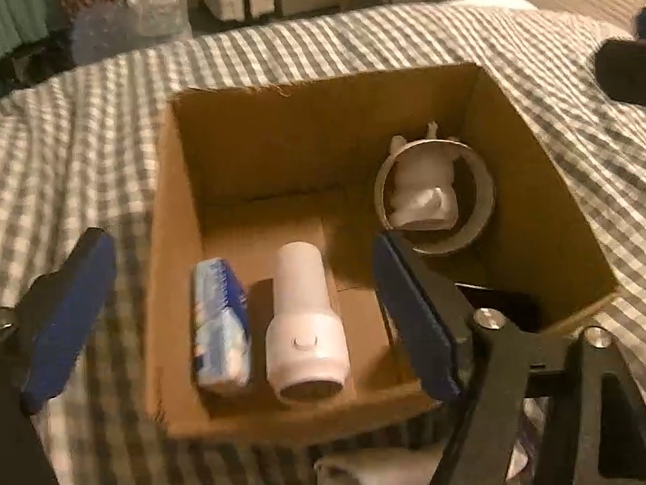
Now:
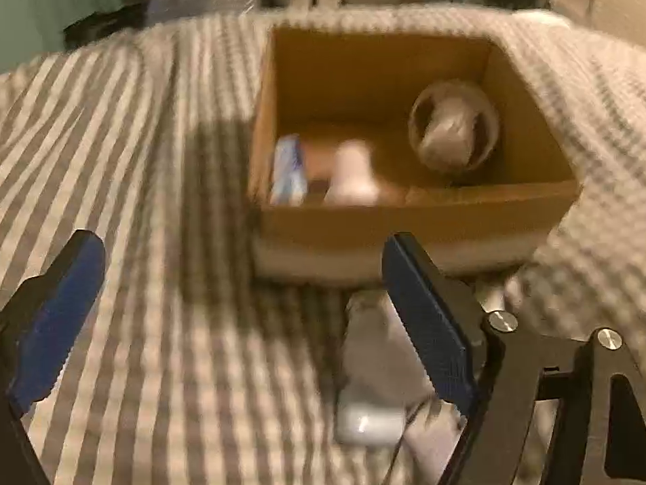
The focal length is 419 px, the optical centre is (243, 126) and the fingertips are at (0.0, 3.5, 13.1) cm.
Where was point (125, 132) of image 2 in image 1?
[4, 258]
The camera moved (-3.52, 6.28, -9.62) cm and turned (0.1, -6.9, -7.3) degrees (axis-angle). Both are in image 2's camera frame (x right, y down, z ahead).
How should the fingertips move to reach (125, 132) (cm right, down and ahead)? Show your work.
Same point in image 1: (4, 258)
Lens distortion: too large to triangulate
Depth: about 33.9 cm
Right of the camera: about -9.8 cm
Down from the camera: about 0.5 cm
From the fingertips = (right, down, depth) - fingertips = (-9.8, 0.5, 33.9) - (0.0, 3.5, 13.1) = (-9.8, -3.0, 20.8) cm
Between the fingers? no
